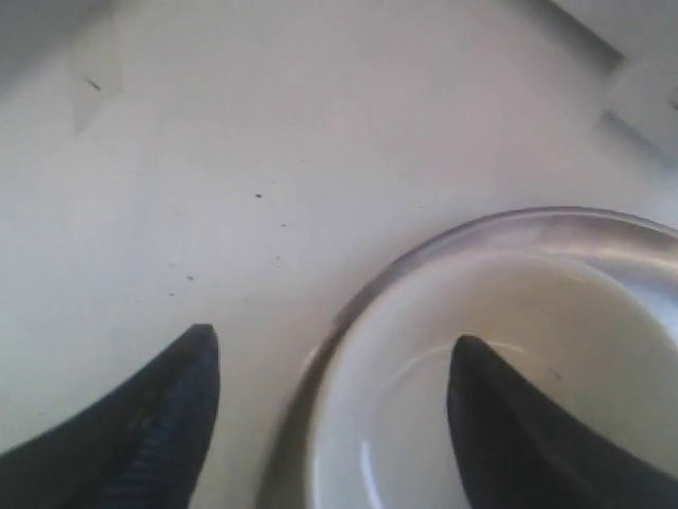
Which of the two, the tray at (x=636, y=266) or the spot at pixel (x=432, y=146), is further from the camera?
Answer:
the spot at pixel (x=432, y=146)
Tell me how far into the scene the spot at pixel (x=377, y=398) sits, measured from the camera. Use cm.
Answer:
approximately 18.5 cm
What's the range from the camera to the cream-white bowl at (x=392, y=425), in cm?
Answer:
approximately 18.6 cm
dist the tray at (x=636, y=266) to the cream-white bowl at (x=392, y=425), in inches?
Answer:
approximately 4.4 in
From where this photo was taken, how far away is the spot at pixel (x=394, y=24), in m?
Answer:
approximately 0.266 m
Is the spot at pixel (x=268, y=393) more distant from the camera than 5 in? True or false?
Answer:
true
